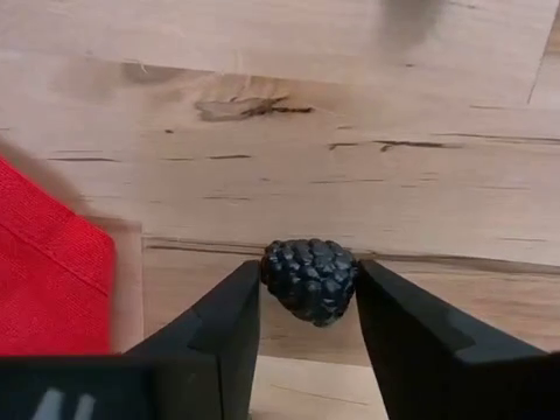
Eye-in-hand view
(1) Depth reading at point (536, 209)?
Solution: Roughly 10.7 centimetres.
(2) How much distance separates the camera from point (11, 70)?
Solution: Roughly 9.9 centimetres.
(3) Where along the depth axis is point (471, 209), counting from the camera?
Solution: Roughly 10.8 centimetres.
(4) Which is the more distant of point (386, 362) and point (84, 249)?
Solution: Point (84, 249).
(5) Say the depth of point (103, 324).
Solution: Roughly 11.1 centimetres.
